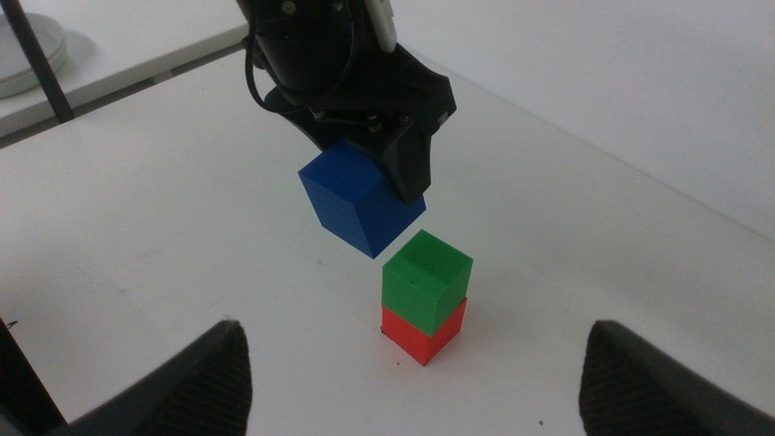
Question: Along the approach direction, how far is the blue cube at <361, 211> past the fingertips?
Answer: 18.0cm

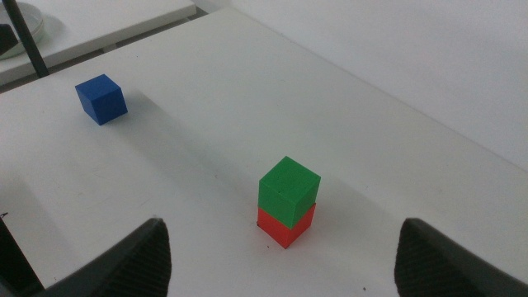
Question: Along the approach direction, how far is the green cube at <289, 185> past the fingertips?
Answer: 27.1cm

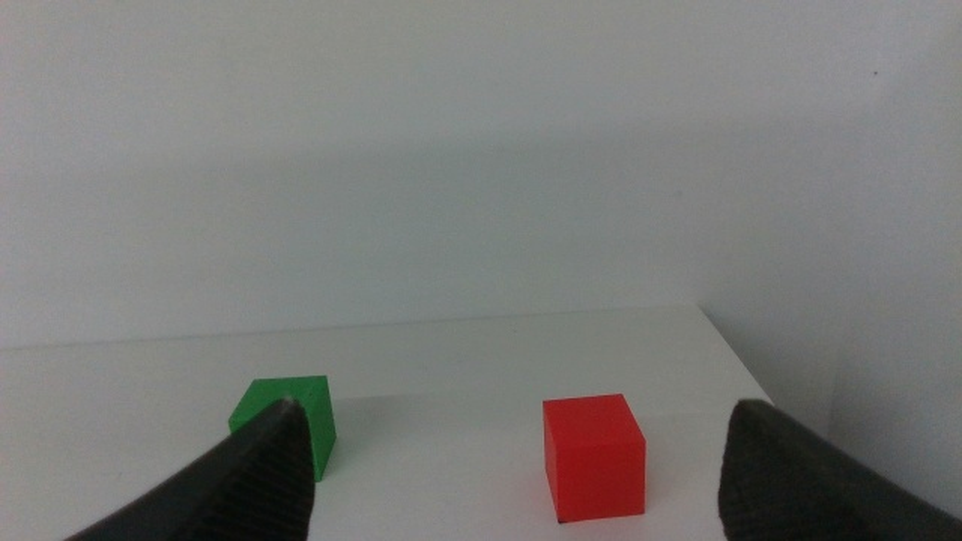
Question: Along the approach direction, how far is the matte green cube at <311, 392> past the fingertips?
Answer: 28.2cm

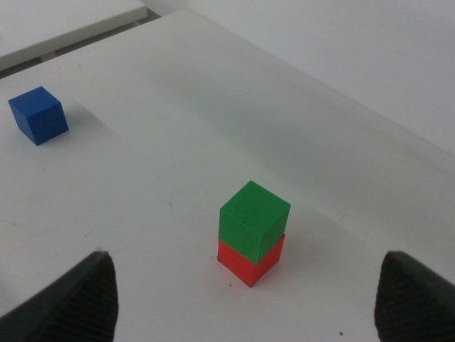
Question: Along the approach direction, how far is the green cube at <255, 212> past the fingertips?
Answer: 27.1cm

